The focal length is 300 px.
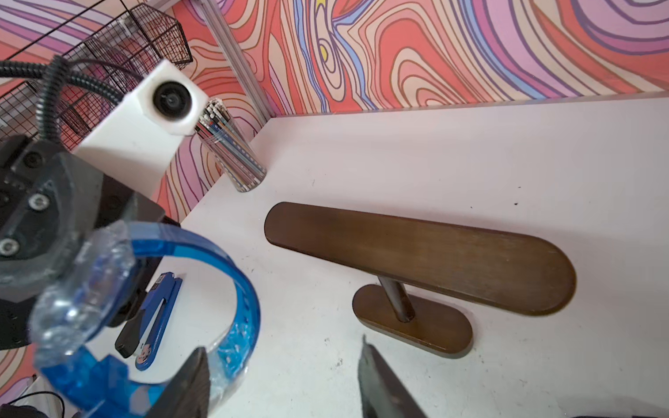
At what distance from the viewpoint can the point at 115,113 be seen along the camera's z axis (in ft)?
0.499

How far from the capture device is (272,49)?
727 mm

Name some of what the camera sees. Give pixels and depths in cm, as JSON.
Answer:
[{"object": "blue stapler", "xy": [155, 314], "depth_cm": 48.5}, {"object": "small round sticker", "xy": [142, 356], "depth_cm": 44.9}, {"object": "tabletop", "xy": [473, 157], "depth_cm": 49.4}, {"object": "watch", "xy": [83, 294], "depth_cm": 8.2}]

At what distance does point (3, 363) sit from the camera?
48.2 cm

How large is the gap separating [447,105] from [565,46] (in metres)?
0.182

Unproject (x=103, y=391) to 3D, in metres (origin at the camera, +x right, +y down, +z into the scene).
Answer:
(-0.081, 0.060, 0.095)

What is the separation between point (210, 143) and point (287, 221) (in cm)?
36.0

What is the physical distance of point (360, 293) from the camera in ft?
1.293

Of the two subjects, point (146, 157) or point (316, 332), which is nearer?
point (146, 157)

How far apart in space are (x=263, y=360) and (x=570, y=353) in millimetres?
319

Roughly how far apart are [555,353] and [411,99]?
1.586 ft

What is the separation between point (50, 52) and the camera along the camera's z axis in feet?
1.543

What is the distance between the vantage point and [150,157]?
0.169m

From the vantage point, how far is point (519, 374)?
30.8cm

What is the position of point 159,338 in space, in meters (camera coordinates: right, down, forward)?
(-0.295, 0.203, 0.469)

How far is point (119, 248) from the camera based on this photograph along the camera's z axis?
0.288 ft

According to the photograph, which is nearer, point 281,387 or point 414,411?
point 414,411
